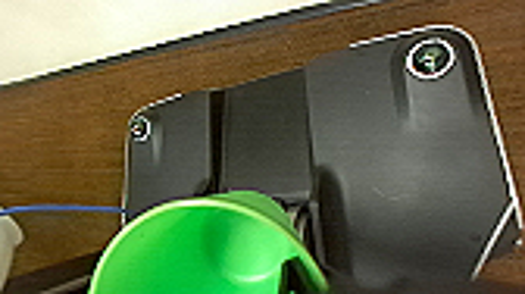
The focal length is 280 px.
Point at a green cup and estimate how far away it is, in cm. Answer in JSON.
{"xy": [210, 245], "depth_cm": 17.7}
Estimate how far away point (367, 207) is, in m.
0.382
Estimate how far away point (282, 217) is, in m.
0.143
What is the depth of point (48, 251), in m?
0.977
